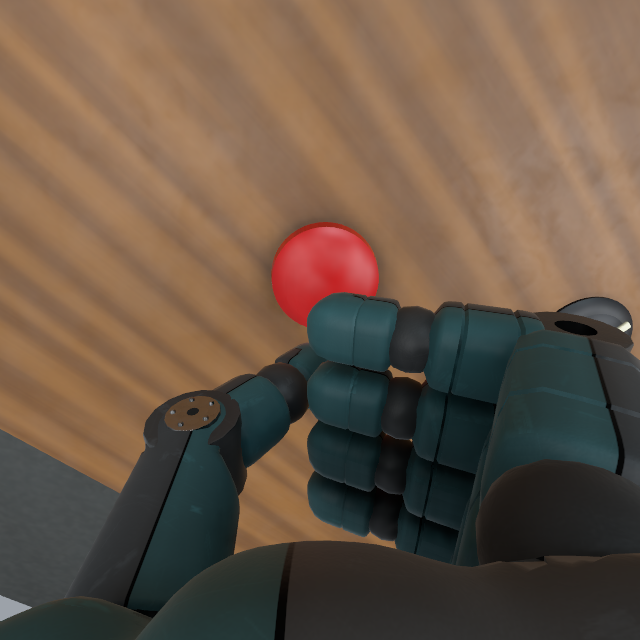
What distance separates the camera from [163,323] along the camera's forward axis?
12.38 inches

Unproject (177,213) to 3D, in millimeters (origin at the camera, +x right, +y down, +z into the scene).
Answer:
(-121, -90, 274)

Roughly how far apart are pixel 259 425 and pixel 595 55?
0.346 metres

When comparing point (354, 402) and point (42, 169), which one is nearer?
point (354, 402)

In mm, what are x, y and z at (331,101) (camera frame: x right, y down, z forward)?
(9, -165, 245)

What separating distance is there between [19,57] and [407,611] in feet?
1.193

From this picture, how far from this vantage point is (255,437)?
0.119 metres

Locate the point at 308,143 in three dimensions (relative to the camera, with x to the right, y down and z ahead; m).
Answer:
(-0.009, -0.139, 0.256)

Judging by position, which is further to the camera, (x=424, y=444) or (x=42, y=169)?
(x=42, y=169)

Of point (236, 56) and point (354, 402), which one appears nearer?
point (354, 402)

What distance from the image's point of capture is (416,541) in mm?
127

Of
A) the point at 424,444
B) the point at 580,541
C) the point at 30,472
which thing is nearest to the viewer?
the point at 580,541

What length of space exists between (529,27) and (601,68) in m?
0.065

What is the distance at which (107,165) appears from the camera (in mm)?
258

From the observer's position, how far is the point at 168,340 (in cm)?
32.2

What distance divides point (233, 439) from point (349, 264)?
187mm

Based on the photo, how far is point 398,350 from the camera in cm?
10.1

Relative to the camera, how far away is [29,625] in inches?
1.53

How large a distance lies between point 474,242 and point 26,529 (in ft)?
7.871

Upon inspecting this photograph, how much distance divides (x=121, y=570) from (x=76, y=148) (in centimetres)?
30.1

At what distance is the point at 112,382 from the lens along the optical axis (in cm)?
34.0

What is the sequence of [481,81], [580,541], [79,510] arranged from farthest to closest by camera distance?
[79,510] → [481,81] → [580,541]

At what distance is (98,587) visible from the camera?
0.212 feet
